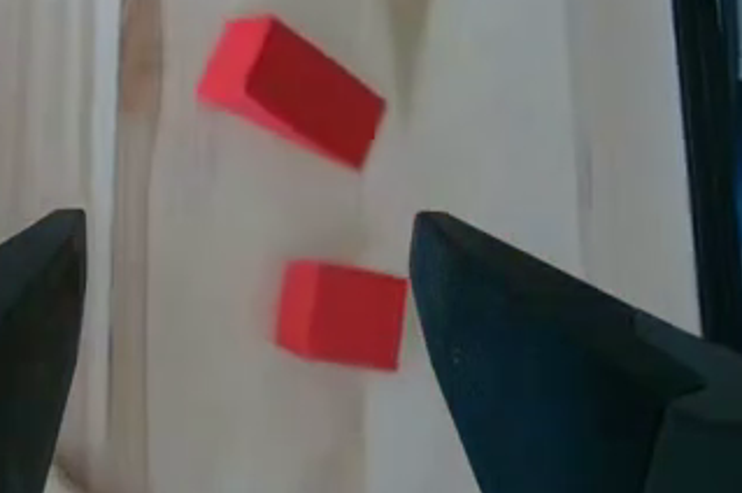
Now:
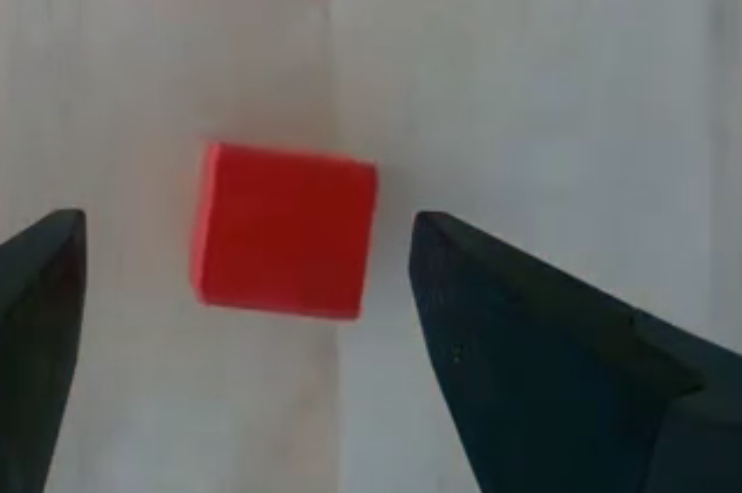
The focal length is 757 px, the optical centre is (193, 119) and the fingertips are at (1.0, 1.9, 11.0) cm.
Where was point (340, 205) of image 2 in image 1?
[388, 301]
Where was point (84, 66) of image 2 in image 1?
[213, 212]
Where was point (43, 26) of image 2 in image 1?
[190, 185]
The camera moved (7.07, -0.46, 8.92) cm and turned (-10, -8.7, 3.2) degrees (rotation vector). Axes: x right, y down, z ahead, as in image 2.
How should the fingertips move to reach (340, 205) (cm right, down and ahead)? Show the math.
Match in image 1: (388, 301)
Lens distortion: small
With the camera's turn undone = (388, 301) rotated by (10, 8.7, -3.2) degrees = (517, 157)
Parallax in x = 517 - 340 = 177 px
Pixels from centre = 517 - 193 = 324 px
Depth = (focal length * move right - pixels from centre * move ahead) / parallax = (757 * 7.07 - 324 * 8.92) / 177 = (5351.99 - 2890.08) / 177 = 2461.91 / 177 = 13.9 cm
Right of the camera = (x - centre x) * depth / focal length = (340 - 193) * 13.9 / 757 = 2.7 cm
Down from the camera = (y - centre y) * depth / focal length = (205 - 119) * 13.9 / 757 = 1.6 cm
From the fingertips = (right, down, depth) - fingertips = (2.7, 1.6, 13.9) - (1.0, 1.9, 11.0) = (1.7, -0.3, 2.9) cm
Between the fingers? no
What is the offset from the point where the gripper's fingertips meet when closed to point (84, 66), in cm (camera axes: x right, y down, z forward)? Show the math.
Match in image 1: (213, 212)
Lens distortion: small
With the camera's turn undone = (213, 212) rotated by (10, 8.7, -3.2) degrees = (331, 75)
Parallax in x = 331 - 84 = 247 px
Pixels from centre = 331 - 193 = 138 px
Depth = (focal length * move right - pixels from centre * move ahead) / parallax = (757 * 7.07 - 138 * 8.92) / 247 = (5351.99 - 1230.96) / 247 = 4121.03 / 247 = 16.7 cm
Right of the camera = (x - centre x) * depth / focal length = (84 - 193) * 16.7 / 757 = -2.4 cm
Down from the camera = (y - centre y) * depth / focal length = (66 - 119) * 16.7 / 757 = -1.2 cm
From the fingertips = (right, down, depth) - fingertips = (-2.4, -1.2, 16.7) - (1.0, 1.9, 11.0) = (-3.4, -3.1, 5.7) cm
Between the fingers? no
